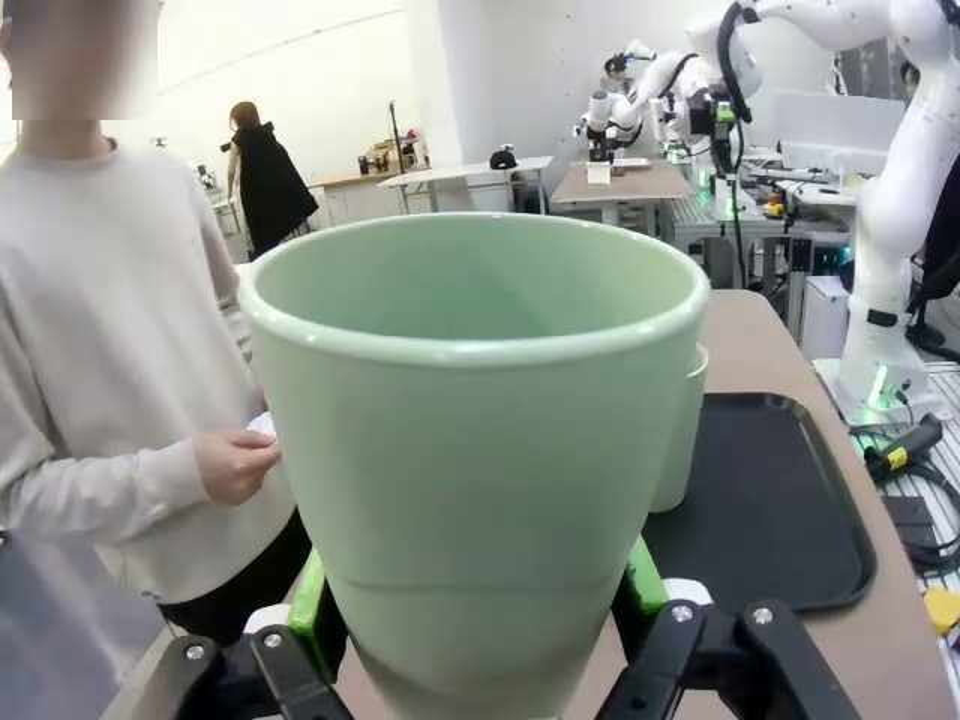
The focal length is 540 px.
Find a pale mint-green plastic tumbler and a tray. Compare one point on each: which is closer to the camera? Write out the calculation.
Pale mint-green plastic tumbler: at (474, 374), depth ≈ 5.8 cm
Tray: at (768, 525), depth ≈ 45.4 cm
Depths: 5.8 < 45.4
Answer: pale mint-green plastic tumbler
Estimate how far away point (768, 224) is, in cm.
202.5
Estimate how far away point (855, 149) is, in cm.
180.0
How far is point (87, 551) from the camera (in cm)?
167.9
